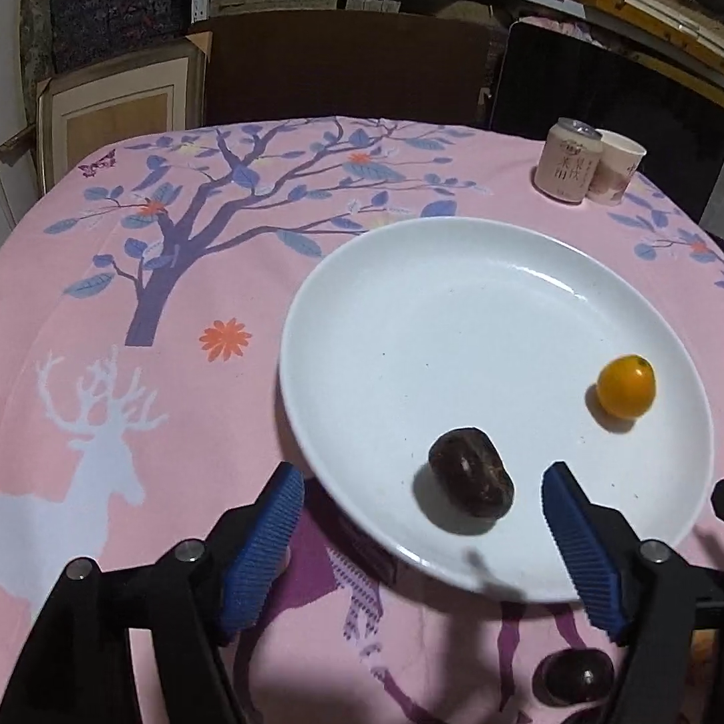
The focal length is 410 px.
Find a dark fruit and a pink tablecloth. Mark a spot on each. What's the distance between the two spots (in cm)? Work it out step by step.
Dark fruit: pixel (471, 473), depth ≈ 16.5 cm
Pink tablecloth: pixel (93, 341), depth ≈ 20.8 cm
Gap in the image plane ≈ 24.6 cm
Depth gap = 20.8 − 16.5 = 4.3 cm
Straight-line distance = √(gap in the image plane² + depth gap²) = √(24.6² + 4.3²) = 25.0 cm
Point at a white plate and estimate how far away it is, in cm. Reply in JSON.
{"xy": [495, 245], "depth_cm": 29.6}
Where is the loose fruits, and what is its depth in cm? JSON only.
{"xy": [575, 678], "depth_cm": 12.4}
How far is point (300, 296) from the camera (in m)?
0.209
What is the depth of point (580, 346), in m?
0.269
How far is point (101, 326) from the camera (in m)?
0.217
